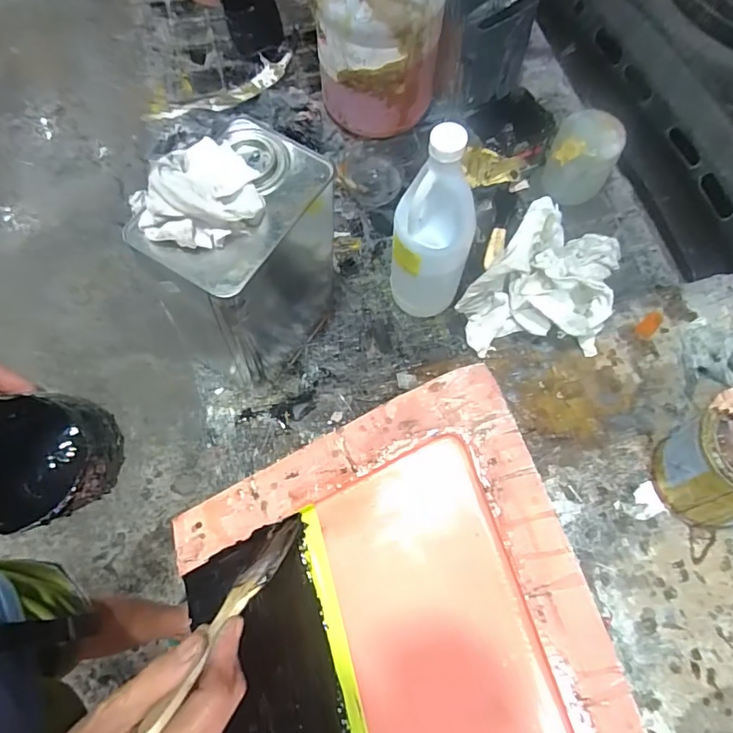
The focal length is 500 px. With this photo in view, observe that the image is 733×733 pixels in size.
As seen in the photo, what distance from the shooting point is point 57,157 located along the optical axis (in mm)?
1580

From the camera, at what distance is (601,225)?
0.666 meters

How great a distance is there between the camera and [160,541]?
3.942 feet

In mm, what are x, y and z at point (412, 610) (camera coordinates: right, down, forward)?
(33, 176, 362)

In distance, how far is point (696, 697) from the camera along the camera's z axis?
468 mm

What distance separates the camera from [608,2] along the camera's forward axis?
1.373 meters

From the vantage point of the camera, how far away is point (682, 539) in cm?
51.9

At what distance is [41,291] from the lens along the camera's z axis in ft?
4.785

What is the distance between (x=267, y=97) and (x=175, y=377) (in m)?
0.848

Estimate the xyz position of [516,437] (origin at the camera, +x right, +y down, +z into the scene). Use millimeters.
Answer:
(114, 54, 382)

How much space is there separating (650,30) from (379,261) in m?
1.186

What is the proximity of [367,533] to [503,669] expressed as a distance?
0.127m

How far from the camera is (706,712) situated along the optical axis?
0.465 m

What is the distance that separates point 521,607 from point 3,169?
78.42 inches

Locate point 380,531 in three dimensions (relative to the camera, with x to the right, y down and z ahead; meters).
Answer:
(0.011, 0.124, 0.379)

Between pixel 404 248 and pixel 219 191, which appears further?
pixel 404 248

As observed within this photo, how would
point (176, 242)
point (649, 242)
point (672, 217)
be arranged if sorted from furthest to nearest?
point (672, 217)
point (649, 242)
point (176, 242)

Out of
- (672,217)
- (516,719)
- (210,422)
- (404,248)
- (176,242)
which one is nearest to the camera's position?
(516,719)

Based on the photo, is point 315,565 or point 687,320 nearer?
point 315,565

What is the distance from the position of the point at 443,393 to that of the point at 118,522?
110.8 cm

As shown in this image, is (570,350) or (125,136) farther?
(125,136)

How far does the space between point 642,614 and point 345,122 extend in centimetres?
67.8

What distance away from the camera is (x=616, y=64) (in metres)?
1.371
